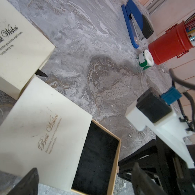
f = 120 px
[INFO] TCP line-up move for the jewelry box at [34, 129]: Left: 5.2 cm, up: 1.5 cm.
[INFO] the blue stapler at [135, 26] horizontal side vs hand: Right.
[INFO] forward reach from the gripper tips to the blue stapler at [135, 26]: 37.5 cm.
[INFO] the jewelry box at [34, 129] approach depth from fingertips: 3.3 cm.
